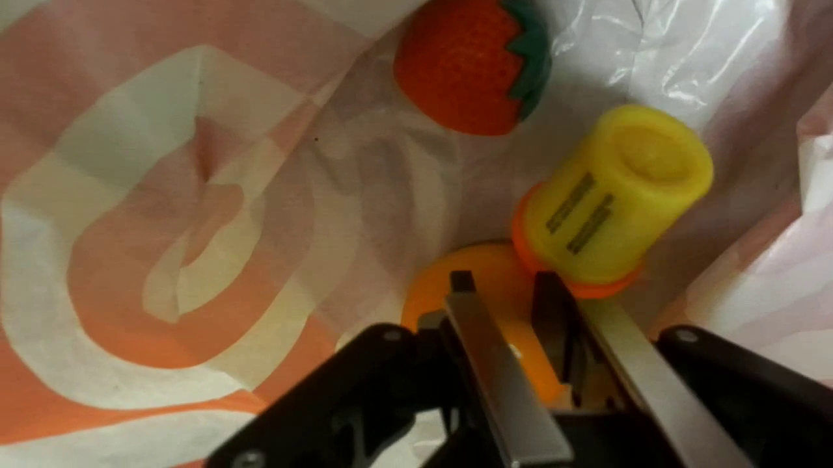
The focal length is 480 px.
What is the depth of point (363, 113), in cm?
18.4
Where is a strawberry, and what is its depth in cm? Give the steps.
Location: (455, 72)
Edge pixels: (393, 68), (550, 68)
Apparent span = 550 - 393 = 157 px
True span ≈ 5.1 cm
Distance = focal length × true span / apparent span = 480 × 5.1 / 157 = 15.6 cm
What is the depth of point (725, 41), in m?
0.17
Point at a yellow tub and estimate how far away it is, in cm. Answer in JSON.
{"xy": [612, 188], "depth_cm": 13.2}
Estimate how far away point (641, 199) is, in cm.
13.0
